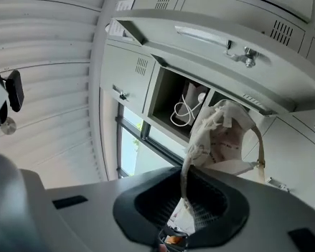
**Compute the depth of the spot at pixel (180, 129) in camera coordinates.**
Close to 49.2 cm.

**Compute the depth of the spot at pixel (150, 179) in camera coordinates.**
Close to 8.8 cm.

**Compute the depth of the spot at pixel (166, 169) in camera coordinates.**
Close to 10.6 cm.

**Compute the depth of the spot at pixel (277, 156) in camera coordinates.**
Close to 22.4 cm.

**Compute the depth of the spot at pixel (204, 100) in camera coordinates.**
Close to 38.2 cm.

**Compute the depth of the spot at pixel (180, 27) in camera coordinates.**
Close to 12.3 cm.

